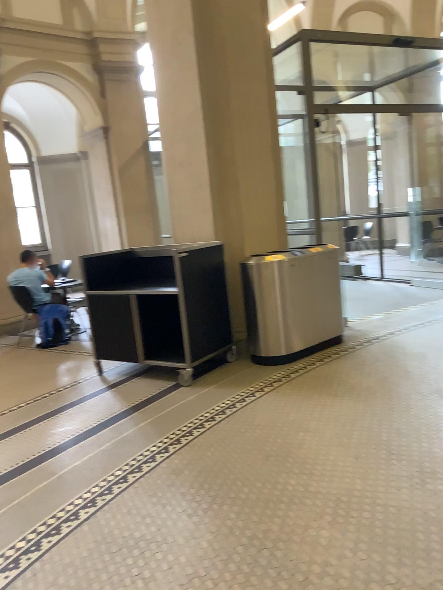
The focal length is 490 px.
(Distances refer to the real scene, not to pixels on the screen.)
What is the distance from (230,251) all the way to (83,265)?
4.81ft

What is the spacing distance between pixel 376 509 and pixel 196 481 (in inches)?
37.0

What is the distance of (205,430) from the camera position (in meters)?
3.30

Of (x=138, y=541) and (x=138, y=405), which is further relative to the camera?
(x=138, y=405)

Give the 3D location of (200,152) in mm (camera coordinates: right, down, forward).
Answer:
(-211, -1378, 4793)

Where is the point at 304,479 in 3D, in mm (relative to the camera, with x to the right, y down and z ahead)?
(431, 976, 2576)

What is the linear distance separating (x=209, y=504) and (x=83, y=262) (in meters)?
3.02

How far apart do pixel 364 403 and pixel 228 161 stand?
8.74ft

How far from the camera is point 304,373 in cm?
424

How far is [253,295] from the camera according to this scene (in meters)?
4.50

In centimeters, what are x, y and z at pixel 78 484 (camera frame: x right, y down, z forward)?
(-81, 108, 277)

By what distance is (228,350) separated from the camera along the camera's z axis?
15.9 feet

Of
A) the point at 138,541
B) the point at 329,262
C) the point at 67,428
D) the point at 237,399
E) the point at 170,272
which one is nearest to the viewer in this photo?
the point at 138,541

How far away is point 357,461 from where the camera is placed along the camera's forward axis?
270 centimetres

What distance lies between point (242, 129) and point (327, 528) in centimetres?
384

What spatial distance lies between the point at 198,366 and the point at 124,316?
0.99 m

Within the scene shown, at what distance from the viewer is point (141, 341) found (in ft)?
16.2

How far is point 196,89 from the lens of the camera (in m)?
4.75

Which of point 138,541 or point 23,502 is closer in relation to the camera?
point 138,541

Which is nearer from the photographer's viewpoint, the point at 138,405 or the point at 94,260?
the point at 138,405

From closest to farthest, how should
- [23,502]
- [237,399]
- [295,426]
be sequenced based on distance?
[23,502] → [295,426] → [237,399]

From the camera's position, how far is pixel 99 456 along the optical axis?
10.1 feet

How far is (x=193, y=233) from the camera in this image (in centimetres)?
493
